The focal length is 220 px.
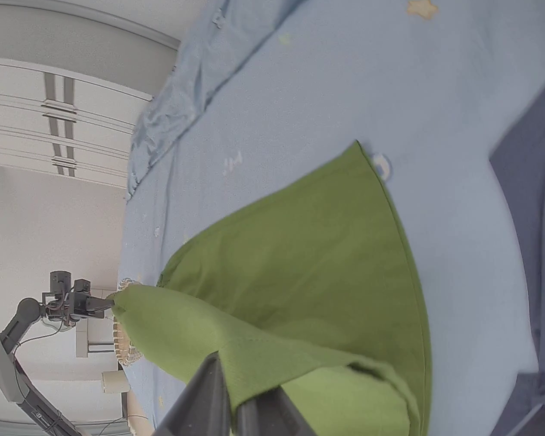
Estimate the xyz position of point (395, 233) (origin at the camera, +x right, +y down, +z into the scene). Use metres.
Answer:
(0.099, 0.011, 0.174)

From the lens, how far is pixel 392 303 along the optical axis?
0.16 m

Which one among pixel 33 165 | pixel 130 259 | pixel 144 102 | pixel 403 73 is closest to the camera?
pixel 403 73

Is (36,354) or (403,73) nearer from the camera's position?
(403,73)

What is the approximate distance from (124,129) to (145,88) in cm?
42.4

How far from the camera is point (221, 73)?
44.2cm

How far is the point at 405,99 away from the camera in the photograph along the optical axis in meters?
0.18

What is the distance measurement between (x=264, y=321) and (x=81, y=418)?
4602 millimetres

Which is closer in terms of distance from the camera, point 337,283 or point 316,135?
point 337,283

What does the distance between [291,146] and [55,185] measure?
3075 millimetres

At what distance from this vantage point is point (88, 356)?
7.225 feet

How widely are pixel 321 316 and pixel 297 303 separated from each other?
3.0 centimetres

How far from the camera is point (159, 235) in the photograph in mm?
593

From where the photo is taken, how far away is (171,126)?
0.62 meters

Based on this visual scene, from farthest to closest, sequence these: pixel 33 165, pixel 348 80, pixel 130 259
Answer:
pixel 33 165, pixel 130 259, pixel 348 80

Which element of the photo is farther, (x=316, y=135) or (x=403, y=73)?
(x=316, y=135)

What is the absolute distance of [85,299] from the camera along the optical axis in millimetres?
372

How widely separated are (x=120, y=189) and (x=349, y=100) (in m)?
2.97

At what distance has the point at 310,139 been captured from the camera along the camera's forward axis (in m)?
0.26

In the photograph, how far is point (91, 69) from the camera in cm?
84.3

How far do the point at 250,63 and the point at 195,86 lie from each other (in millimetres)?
175

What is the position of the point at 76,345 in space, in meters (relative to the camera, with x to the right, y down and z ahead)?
(-2.719, 1.794, 2.072)

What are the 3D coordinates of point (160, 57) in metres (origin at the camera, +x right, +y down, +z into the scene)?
(-0.668, -1.067, 1.170)
